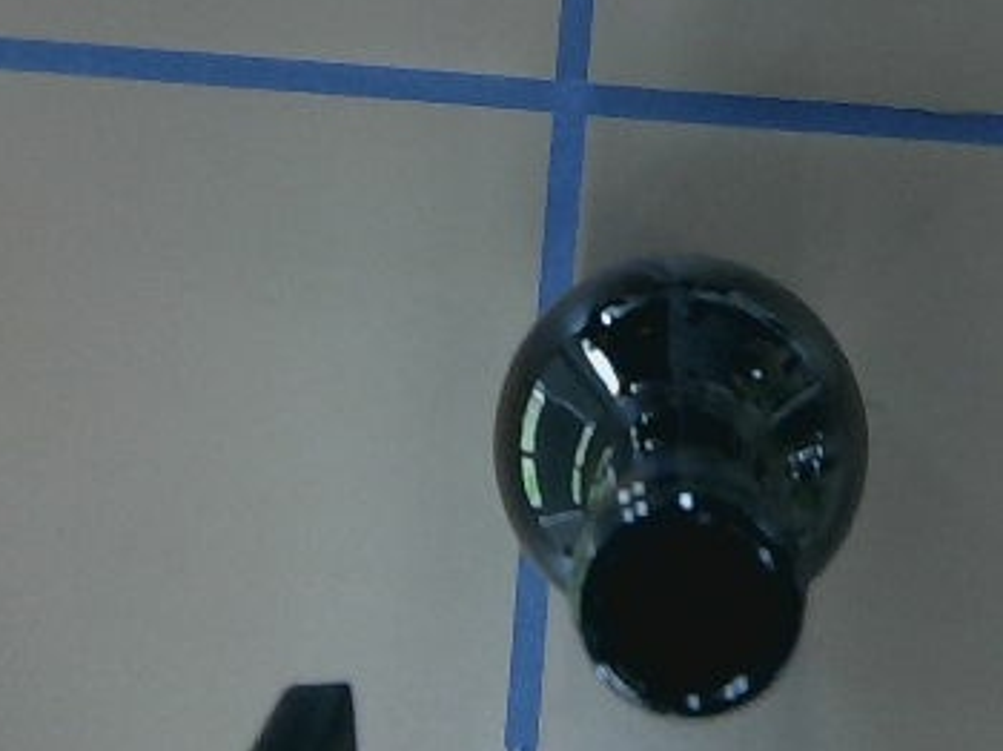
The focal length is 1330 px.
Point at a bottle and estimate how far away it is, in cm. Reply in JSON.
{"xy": [735, 485], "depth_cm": 16.5}
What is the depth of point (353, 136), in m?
0.40
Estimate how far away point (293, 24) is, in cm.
40.4
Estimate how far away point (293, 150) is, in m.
0.40
